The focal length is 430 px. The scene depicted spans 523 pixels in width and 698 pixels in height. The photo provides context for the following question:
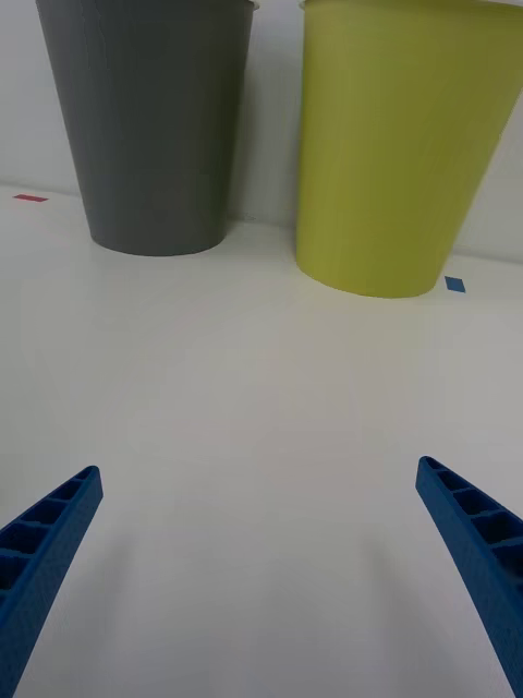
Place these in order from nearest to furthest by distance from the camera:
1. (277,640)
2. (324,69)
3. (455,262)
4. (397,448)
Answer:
(277,640) → (397,448) → (324,69) → (455,262)

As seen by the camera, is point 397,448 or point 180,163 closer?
point 397,448

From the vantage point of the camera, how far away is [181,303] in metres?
0.372

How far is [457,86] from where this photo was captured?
1.011ft

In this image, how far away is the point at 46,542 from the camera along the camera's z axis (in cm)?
10.9

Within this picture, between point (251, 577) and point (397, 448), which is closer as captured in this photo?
point (251, 577)

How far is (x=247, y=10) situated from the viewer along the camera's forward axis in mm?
369

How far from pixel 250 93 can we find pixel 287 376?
14.66 inches

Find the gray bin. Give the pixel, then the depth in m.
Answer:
(154, 120), 0.375 m

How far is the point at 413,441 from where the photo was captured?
25.5cm

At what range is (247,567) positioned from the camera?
182 mm

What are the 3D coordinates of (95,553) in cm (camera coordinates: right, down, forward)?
(-7.0, 8.7, 18.1)

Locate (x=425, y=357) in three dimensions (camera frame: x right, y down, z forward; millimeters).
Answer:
(130, 6, 335)

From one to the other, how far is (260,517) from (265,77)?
47.6cm

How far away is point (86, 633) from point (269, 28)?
0.543 m

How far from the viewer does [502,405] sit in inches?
11.46

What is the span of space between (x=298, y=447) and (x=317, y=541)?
0.190 ft

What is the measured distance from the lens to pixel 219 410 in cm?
26.3
